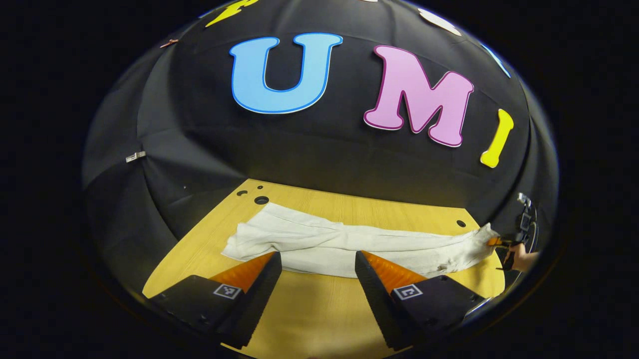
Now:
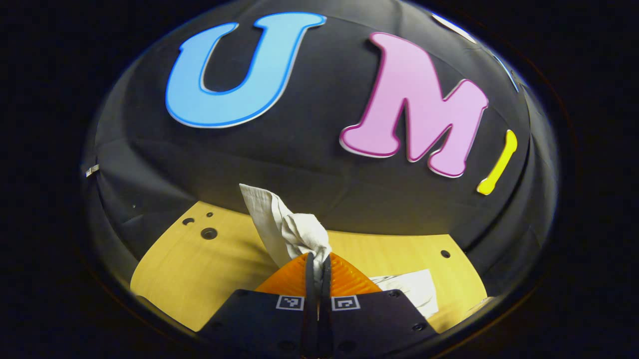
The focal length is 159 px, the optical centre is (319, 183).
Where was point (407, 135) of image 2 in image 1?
[408, 114]
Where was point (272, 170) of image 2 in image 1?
[317, 143]
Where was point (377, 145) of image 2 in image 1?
[388, 122]
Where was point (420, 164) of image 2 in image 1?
[422, 135]
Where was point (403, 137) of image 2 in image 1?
[405, 116]
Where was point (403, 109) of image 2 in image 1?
[402, 98]
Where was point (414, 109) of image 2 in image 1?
[410, 97]
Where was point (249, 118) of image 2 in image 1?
[304, 107]
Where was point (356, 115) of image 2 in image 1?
[372, 102]
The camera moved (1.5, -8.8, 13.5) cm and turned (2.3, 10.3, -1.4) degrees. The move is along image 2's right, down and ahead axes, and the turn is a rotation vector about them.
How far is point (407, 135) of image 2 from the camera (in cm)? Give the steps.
In image 1: (408, 114)
Lens distortion: too large to triangulate
Depth ≈ 25.3 cm
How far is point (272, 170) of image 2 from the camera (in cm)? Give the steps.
In image 1: (317, 143)
Lens distortion: too large to triangulate
Depth ≈ 32.3 cm
